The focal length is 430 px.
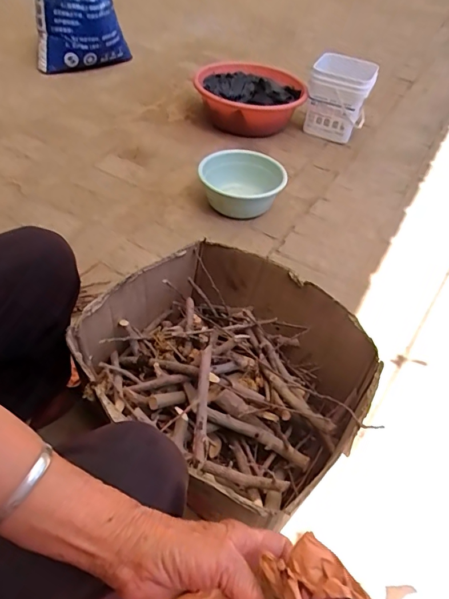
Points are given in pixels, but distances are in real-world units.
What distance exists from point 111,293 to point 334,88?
1.289 metres

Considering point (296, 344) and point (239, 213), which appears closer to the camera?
point (296, 344)

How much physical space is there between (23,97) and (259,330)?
1.543 metres

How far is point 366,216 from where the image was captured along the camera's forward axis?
1479 mm

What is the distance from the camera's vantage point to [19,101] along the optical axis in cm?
172.3

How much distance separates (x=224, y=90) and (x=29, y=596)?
173.9 cm

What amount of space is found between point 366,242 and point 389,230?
0.145 metres

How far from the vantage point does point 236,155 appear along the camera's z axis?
140.3 cm

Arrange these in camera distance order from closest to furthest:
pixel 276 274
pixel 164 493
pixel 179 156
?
pixel 164 493, pixel 276 274, pixel 179 156

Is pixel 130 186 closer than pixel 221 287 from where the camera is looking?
No

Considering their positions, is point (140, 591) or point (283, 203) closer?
point (140, 591)

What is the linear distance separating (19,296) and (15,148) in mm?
1247

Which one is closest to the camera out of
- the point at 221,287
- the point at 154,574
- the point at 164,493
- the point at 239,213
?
the point at 154,574

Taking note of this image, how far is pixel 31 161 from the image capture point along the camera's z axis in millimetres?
1451

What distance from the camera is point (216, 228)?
1308mm

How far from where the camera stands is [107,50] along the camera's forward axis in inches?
75.31

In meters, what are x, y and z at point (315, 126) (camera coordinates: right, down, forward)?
(0.372, -0.705, 1.736)

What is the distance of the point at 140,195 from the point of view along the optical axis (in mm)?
1353

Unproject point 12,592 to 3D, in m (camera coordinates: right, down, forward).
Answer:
(-0.154, 0.213, 0.309)

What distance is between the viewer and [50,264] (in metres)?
0.520

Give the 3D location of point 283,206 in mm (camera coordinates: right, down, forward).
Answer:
(198, -312, 1427)

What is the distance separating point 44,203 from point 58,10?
3.291 ft

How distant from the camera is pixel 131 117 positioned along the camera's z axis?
177.9 cm
